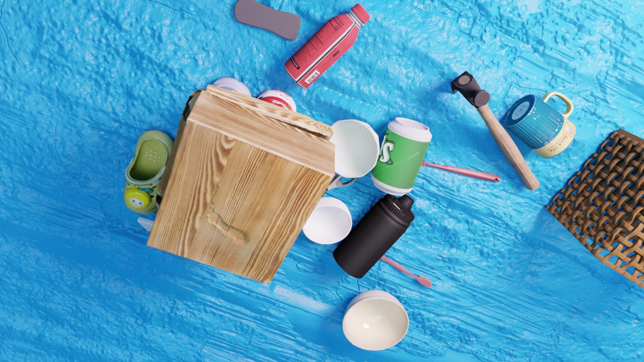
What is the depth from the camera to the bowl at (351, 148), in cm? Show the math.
Opposite edges: (354, 119), (354, 178)
Actual size across the view ~ 11.6 cm
Size in pixels = 178 - 119 = 59 px
Focal length ~ 460 px
Depth = focal length * actual size / size in pixels = 460 * 11.6 / 59 = 90.4 cm
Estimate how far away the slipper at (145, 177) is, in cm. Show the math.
Opposite edges: (156, 130), (136, 213)
Actual size across the view ~ 17.3 cm
Size in pixels = sqrt((156 - 136)**2 + (213 - 130)**2) = 85 px
Depth = focal length * actual size / size in pixels = 460 * 17.3 / 85 = 93.6 cm
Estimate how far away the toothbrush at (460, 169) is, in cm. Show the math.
Opposite edges: (422, 163), (500, 179)
Actual size across the view ~ 16.8 cm
Size in pixels = sqrt((500 - 422)**2 + (179 - 163)**2) = 80 px
Depth = focal length * actual size / size in pixels = 460 * 16.8 / 80 = 96.6 cm
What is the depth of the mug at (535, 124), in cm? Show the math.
Opposite edges: (514, 102), (568, 146)
Actual size across the view ~ 13.3 cm
Size in pixels = sqrt((568 - 514)**2 + (146 - 102)**2) = 70 px
Depth = focal length * actual size / size in pixels = 460 * 13.3 / 70 = 87.4 cm
